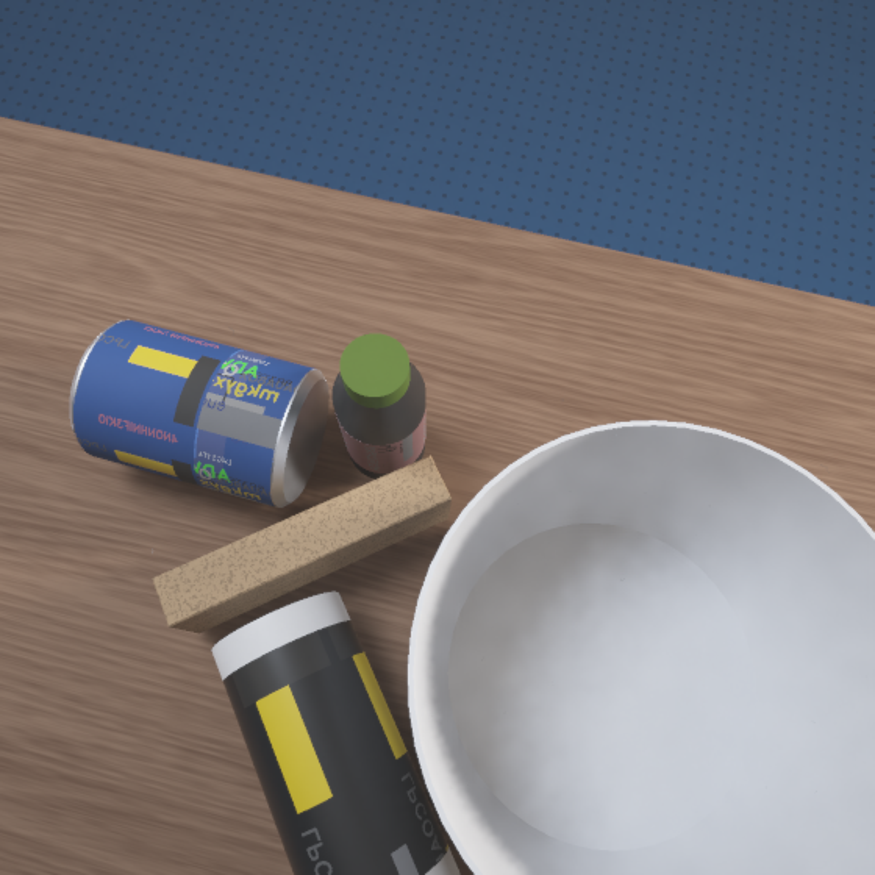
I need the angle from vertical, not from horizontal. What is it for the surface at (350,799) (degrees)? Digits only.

80

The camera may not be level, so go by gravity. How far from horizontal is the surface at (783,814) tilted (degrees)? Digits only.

78

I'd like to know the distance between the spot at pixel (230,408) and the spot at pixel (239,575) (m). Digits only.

0.078

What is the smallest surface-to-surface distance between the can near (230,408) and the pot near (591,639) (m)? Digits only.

0.087

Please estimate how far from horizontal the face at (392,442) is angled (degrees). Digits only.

89

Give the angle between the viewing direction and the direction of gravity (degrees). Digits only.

19

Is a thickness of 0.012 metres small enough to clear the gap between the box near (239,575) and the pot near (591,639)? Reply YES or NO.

YES

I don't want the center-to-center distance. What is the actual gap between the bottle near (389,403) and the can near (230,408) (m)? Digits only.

0.012

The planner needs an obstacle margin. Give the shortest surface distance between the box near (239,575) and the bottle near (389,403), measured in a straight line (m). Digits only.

0.008

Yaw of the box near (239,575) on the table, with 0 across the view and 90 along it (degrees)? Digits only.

25

